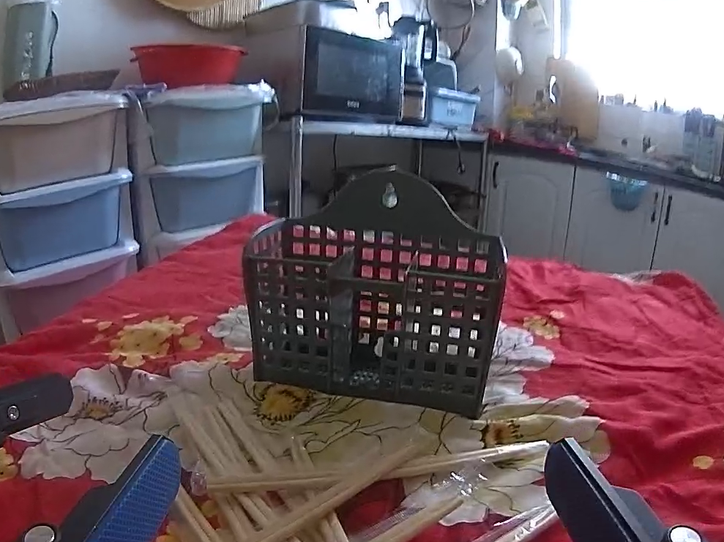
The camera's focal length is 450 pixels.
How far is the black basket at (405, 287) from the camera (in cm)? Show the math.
Real span ≈ 17.6 cm
Opposite edges: (243, 262), (501, 303)
Span in the image = sqrt((501 - 243)^2 + (303 - 262)^2) = 261 px
Depth = focal length * real span / span in the image = 450 * 17.6 / 261 = 30.3 cm
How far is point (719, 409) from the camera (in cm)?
29.5
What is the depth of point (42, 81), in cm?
64.7
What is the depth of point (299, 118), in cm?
108.4
